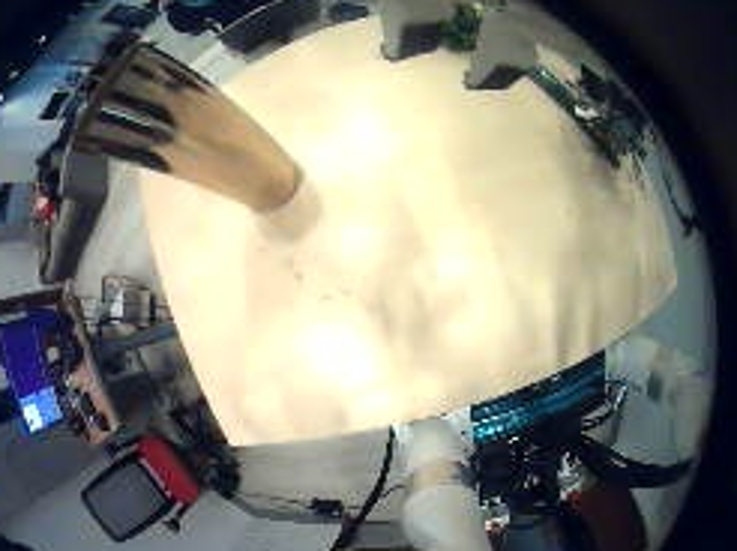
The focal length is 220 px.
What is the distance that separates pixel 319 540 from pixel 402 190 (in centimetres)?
185.2

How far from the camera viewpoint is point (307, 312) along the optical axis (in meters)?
0.327

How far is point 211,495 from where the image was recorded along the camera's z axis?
0.926 metres

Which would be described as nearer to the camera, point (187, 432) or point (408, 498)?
point (408, 498)

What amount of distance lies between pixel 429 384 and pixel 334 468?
122.8 cm

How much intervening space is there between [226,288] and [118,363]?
6.733 ft

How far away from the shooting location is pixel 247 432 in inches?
12.85

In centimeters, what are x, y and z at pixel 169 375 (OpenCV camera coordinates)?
(-148.0, 68.6, 112.3)

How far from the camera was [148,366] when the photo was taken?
1144mm

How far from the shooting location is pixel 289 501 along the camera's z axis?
99.4cm

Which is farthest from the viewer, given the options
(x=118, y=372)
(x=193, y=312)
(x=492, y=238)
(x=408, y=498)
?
(x=118, y=372)

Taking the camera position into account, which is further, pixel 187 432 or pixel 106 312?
pixel 187 432

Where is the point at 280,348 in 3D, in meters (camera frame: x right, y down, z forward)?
(-0.141, 0.116, 0.329)

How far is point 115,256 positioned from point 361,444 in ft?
8.272

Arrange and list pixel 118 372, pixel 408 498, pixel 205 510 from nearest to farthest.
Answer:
pixel 408 498, pixel 205 510, pixel 118 372

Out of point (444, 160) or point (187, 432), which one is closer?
point (444, 160)

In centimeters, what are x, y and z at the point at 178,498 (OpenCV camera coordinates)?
(-105.5, 127.0, 53.8)

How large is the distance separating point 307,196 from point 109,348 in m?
1.008

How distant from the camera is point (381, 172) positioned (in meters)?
0.327

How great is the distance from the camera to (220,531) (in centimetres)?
66.0

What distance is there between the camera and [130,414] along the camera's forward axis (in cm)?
86.8

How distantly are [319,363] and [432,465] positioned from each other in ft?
0.722

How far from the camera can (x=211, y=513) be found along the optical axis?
2.524ft
